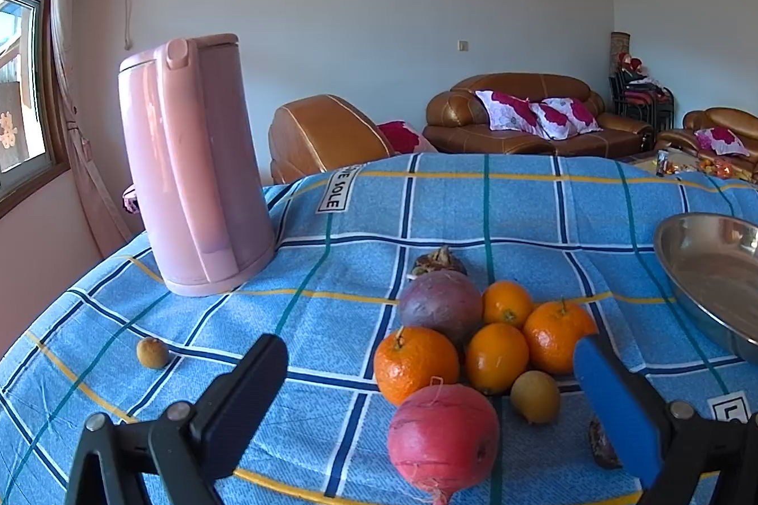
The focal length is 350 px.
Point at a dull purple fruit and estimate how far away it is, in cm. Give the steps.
Pixel: (440, 308)
Endpoints: (403, 288), (482, 320)
Apparent size = √((482 − 403)² + (320 − 288)²) = 85 px
Real size ≈ 5.2 cm
Distance = focal length × real size ÷ apparent size = 350 × 5.2 ÷ 85 = 21.4 cm
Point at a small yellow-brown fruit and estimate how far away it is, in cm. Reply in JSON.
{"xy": [534, 398], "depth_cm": 15.9}
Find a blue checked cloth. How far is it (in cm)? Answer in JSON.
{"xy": [552, 215], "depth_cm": 33.2}
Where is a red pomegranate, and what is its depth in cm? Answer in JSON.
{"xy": [444, 440], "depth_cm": 11.6}
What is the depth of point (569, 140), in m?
2.384
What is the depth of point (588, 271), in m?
0.277
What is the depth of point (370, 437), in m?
0.160
